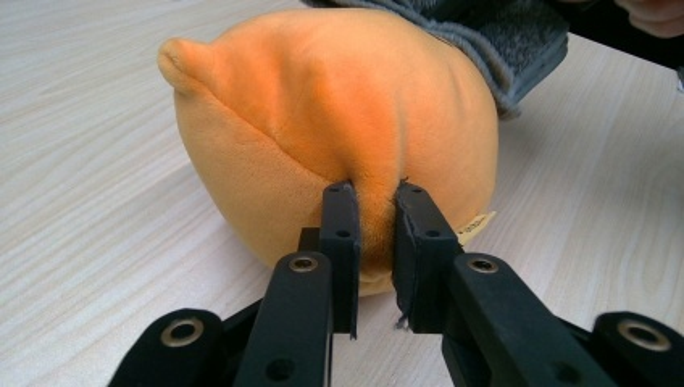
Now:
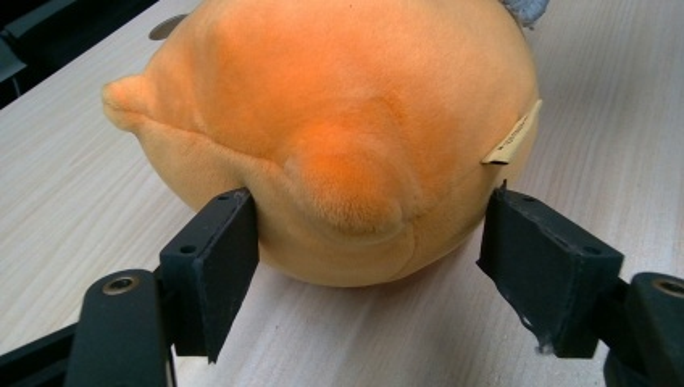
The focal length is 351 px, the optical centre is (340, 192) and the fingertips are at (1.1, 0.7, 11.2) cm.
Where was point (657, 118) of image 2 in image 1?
[553, 218]
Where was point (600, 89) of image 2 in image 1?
[524, 184]
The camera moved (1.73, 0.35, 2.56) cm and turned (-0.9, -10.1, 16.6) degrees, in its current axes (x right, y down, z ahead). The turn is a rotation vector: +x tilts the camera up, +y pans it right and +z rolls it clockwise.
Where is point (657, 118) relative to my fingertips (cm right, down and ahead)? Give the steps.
Match in image 1: (553, 218)
Lens distortion: small
With the camera's turn undone = (553, 218) rotated by (0.9, 10.1, -16.6) degrees = (646, 135)
Parallax in y = 135 - 118 = 17 px
Pixels from centre = 135 - 192 = -57 px
Depth = (focal length × move down - pixels from centre × move ahead) / parallax = (351 × 0.35 - (-57) × 2.56) / 17 = (122.85 - (-145.92)) / 17 = 268.77 / 17 = 15.8 cm
Right of the camera ≈ 14.5 cm
Down from the camera ≈ -3.4 cm
Offset = (right, down, depth) - fingertips = (14.5, -3.4, 15.8) - (1.1, 0.7, 11.2) = (13.4, -4.1, 4.6) cm
Between the fingers? no
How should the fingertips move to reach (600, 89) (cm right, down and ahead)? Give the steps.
Match in image 1: (524, 184)
Lens distortion: small
With the camera's turn undone = (524, 184) rotated by (0.9, 10.1, -16.6) degrees = (599, 109)
Parallax in y = 109 - 89 = 20 px
Pixels from centre = 109 - 192 = -83 px
Depth = (focal length × move down - pixels from centre × move ahead) / parallax = (351 × 0.35 - (-83) × 2.56) / 20 = (122.85 - (-212.48)) / 20 = 335.33 / 20 = 16.8 cm
Right of the camera ≈ 12.6 cm
Down from the camera ≈ -5.0 cm
Offset = (right, down, depth) - fingertips = (12.6, -5.0, 16.8) - (1.1, 0.7, 11.2) = (11.5, -5.7, 5.6) cm
Between the fingers? no
